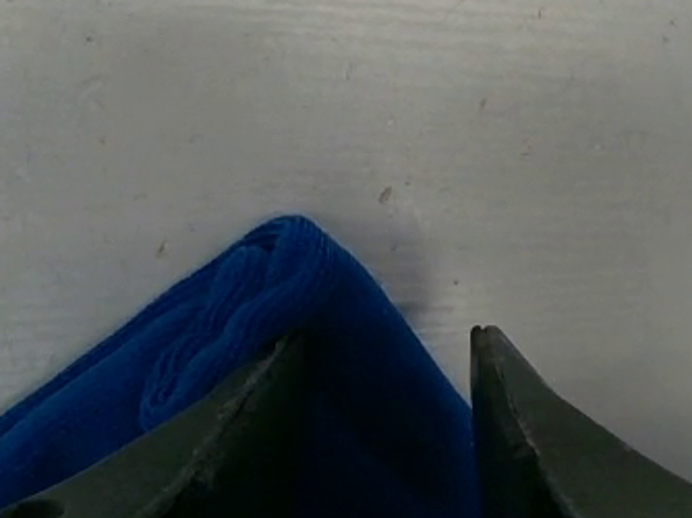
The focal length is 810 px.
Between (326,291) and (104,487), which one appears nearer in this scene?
(104,487)

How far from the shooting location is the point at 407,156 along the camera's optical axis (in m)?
0.162

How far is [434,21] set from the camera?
0.157 m

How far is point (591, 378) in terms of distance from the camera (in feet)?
0.590

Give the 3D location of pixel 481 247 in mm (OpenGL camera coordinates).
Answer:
(29, 2, -169)

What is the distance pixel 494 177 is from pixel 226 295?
2.32 inches

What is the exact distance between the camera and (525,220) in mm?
169

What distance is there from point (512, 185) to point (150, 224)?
7.3 cm

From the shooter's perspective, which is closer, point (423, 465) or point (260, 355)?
point (260, 355)

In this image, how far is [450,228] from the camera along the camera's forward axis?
0.167 m

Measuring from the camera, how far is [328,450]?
0.544 feet

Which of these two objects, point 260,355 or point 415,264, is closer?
point 260,355

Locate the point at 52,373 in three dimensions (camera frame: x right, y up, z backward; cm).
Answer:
(-5.5, -2.2, -16.1)

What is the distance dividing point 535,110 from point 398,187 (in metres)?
0.033

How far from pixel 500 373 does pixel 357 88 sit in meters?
0.068

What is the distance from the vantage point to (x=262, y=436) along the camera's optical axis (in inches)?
4.21

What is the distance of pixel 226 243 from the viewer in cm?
16.1

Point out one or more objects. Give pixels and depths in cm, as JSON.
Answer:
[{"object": "blue towel", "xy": [231, 322], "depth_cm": 15.6}]
